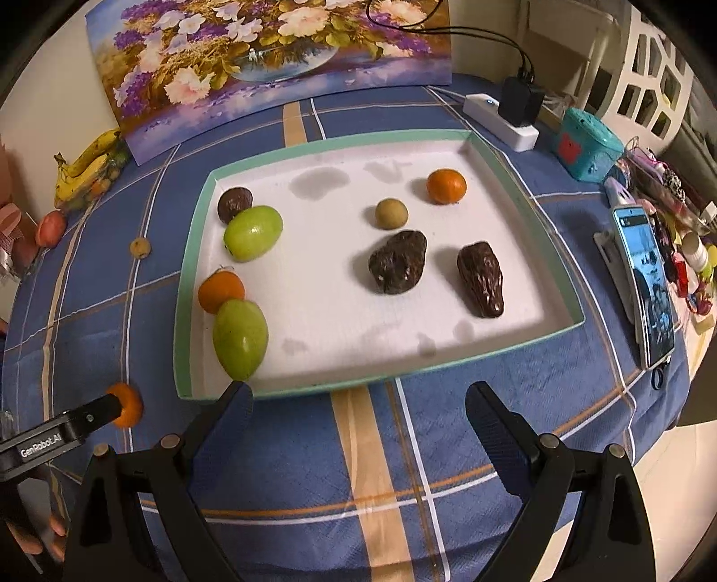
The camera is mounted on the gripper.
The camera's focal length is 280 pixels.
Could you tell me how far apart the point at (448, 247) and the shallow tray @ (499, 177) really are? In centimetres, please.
My estimate is 10.2 cm.
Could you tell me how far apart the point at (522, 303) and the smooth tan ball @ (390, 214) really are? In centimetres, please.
My estimate is 12.5 cm.
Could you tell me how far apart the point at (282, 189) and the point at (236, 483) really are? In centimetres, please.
My estimate is 25.8 cm.
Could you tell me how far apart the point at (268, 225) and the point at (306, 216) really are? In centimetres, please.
My estimate is 4.5 cm.
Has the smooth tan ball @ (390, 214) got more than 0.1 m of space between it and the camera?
yep
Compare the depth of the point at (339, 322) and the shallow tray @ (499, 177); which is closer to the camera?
The point at (339, 322), I think.
